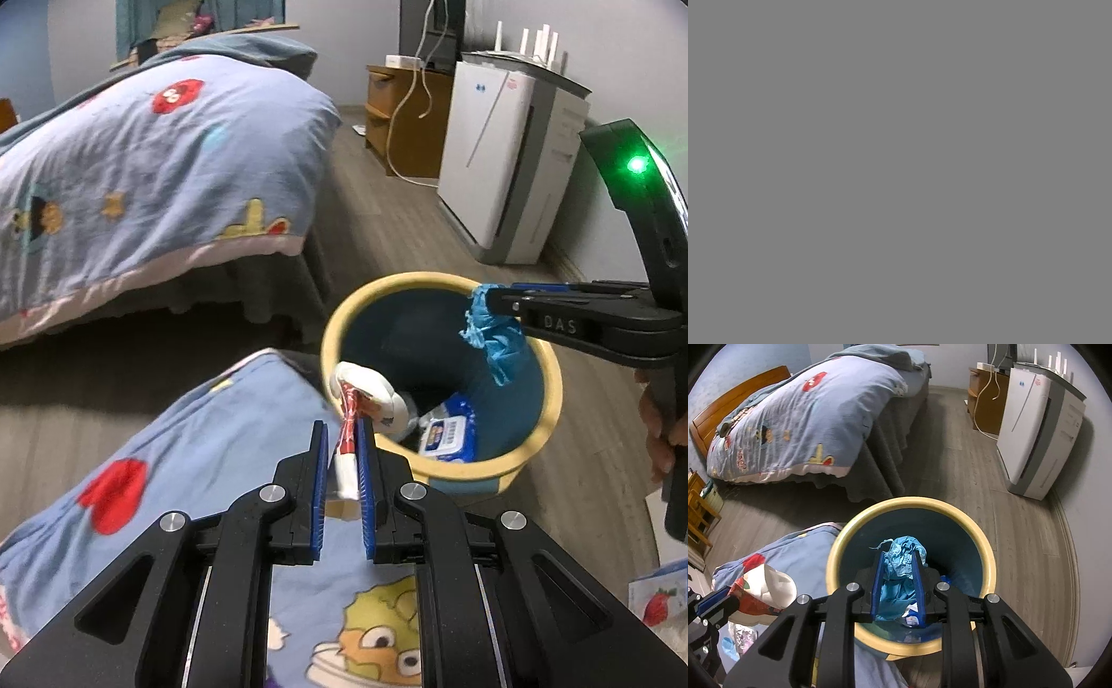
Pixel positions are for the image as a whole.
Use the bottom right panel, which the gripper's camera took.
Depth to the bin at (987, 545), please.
22.8 cm.
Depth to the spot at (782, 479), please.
44.0 cm.
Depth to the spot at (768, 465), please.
45.3 cm.
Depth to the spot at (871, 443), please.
37.2 cm.
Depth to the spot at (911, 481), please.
71.2 cm.
